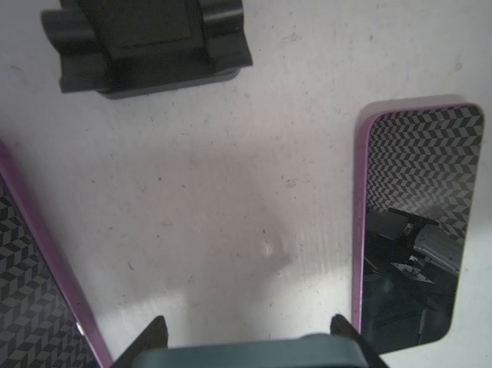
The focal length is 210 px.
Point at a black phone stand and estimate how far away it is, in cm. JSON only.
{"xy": [145, 46], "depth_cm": 8.3}
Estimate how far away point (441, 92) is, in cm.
12.2
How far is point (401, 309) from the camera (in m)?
0.15
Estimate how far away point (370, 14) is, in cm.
10.9
